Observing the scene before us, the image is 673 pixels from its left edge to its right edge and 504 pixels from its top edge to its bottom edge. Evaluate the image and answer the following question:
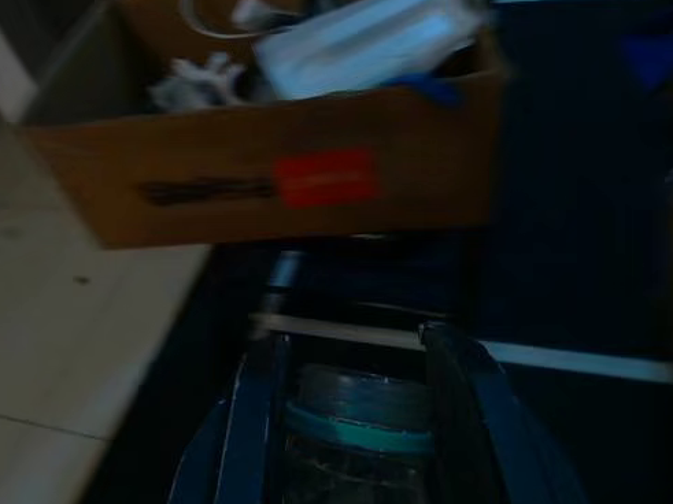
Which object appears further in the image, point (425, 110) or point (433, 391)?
point (425, 110)

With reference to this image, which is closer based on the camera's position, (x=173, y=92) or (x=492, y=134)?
(x=492, y=134)

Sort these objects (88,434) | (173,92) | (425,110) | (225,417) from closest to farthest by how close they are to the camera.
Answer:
(225,417), (425,110), (173,92), (88,434)

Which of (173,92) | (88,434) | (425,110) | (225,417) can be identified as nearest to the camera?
(225,417)

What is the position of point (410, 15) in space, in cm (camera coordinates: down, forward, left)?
(-23.5, 56.6, -7.3)

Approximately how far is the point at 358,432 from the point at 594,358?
36.57 inches

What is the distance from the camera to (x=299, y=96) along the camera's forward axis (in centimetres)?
54.3

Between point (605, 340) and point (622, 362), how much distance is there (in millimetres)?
45

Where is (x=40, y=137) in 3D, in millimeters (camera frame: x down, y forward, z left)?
(-114, 546, 294)

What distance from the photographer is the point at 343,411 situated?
0.094 m

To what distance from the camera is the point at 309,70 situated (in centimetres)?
55.9

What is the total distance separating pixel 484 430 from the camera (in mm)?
73

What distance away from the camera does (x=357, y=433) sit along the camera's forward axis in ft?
0.295

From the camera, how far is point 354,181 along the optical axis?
0.561m

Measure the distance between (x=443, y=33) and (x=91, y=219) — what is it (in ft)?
1.418

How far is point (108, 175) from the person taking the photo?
578 mm

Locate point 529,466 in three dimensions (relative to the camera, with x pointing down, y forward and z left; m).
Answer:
(0.026, 0.069, -0.024)

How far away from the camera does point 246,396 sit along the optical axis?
0.259 ft

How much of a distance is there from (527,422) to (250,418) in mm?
37

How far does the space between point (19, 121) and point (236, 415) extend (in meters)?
0.596

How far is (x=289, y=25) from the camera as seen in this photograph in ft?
2.170

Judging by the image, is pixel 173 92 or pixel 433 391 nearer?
pixel 433 391

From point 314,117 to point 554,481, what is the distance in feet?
1.524
